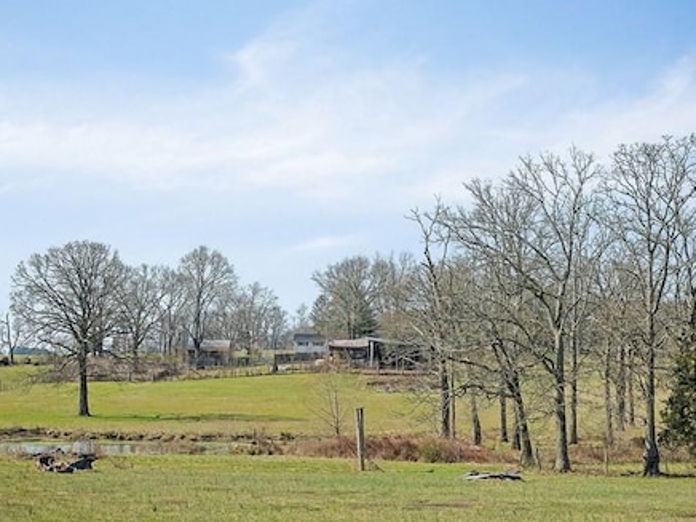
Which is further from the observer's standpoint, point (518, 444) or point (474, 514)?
point (518, 444)

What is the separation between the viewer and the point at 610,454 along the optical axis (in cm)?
4325

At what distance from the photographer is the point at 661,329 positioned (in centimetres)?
3817

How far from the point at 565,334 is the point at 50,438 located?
3561 centimetres

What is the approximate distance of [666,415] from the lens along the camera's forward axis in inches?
1429

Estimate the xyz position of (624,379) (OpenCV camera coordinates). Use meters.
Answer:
(12.15, 5.18, 38.82)

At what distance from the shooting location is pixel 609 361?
38.9 metres

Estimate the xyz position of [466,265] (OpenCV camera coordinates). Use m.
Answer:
(6.36, 0.25, 46.97)

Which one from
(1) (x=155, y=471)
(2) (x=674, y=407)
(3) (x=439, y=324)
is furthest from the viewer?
(3) (x=439, y=324)

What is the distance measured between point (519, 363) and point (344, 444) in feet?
30.1

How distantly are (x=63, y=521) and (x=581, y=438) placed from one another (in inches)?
1549

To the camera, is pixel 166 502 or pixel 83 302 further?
pixel 83 302

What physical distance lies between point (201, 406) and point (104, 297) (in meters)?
12.6

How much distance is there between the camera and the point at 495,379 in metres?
40.2

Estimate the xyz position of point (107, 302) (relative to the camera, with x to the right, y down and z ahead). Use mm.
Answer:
(-20969, 3624, 75883)

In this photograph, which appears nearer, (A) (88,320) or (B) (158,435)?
(B) (158,435)

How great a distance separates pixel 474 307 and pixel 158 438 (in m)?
26.6

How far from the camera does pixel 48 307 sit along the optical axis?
7378 centimetres

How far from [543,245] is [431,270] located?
986 centimetres

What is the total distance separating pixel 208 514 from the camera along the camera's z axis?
19.0 m

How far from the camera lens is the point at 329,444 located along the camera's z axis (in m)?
42.0

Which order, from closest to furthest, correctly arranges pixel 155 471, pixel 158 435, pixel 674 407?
pixel 155 471 → pixel 674 407 → pixel 158 435

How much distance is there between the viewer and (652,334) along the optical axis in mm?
36174
